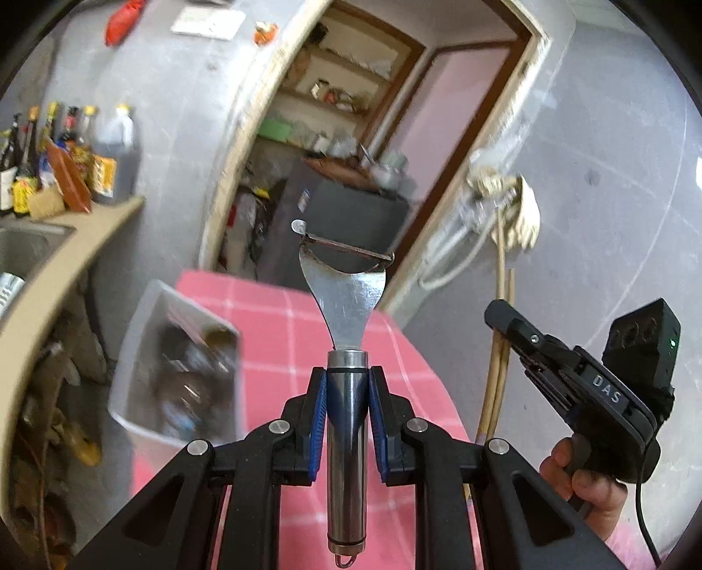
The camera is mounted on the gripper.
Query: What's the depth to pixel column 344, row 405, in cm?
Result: 10.6
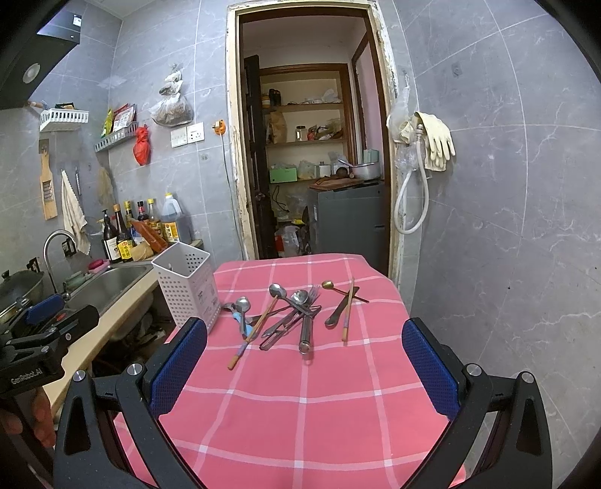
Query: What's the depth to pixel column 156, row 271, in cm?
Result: 36.0
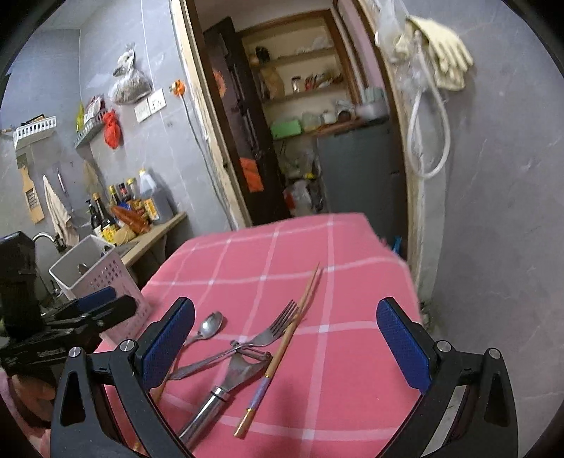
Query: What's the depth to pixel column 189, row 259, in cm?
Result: 43.4
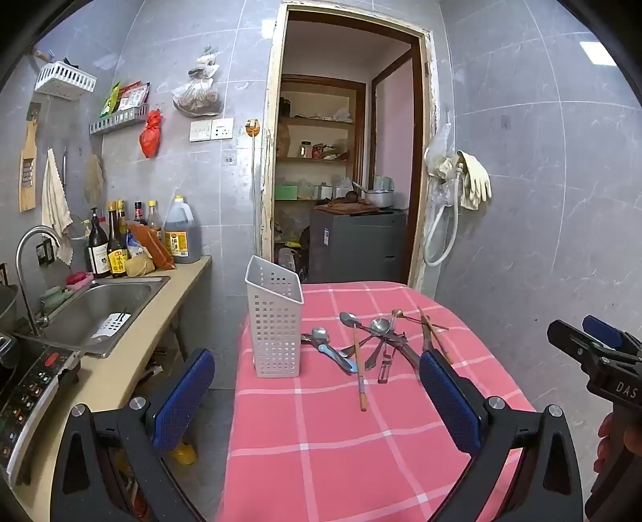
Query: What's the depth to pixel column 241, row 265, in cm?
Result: 96.8
